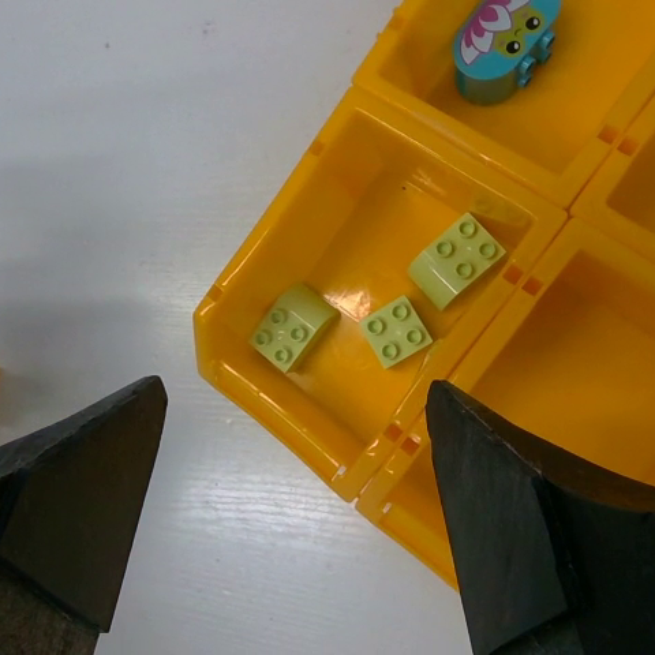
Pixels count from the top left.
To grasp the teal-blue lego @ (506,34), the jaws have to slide right.
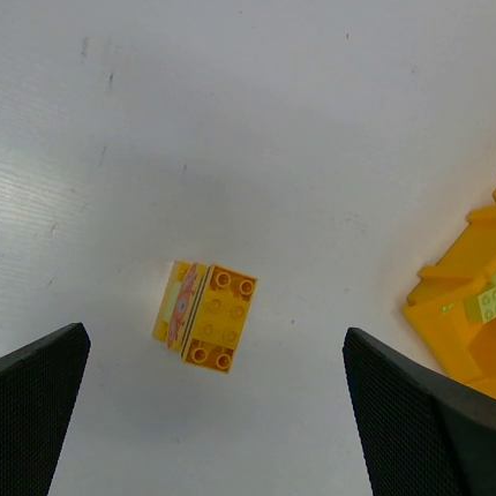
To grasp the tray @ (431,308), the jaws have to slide right.
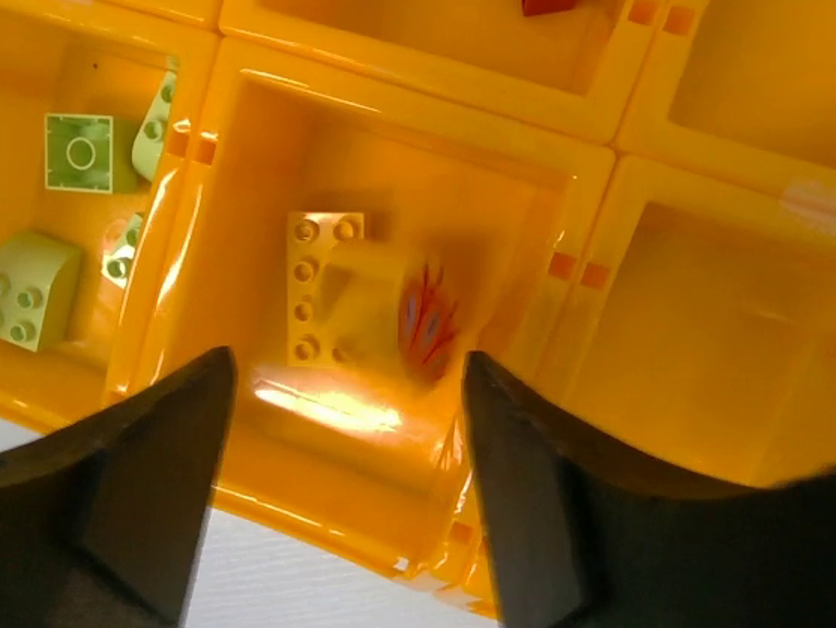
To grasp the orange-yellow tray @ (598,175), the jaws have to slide right.
